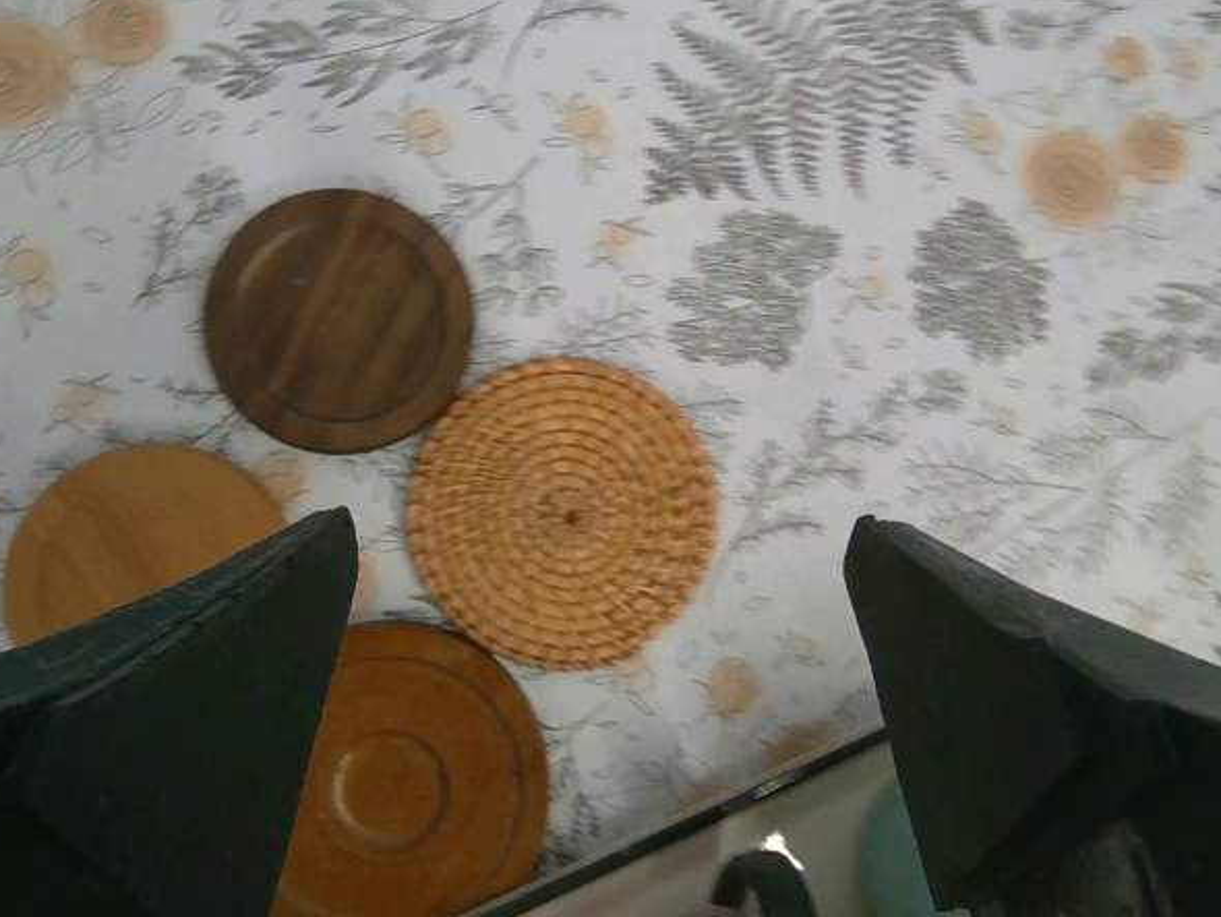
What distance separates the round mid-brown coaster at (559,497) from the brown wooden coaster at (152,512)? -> 5.2 inches
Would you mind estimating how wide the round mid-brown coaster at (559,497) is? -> 4.2 inches
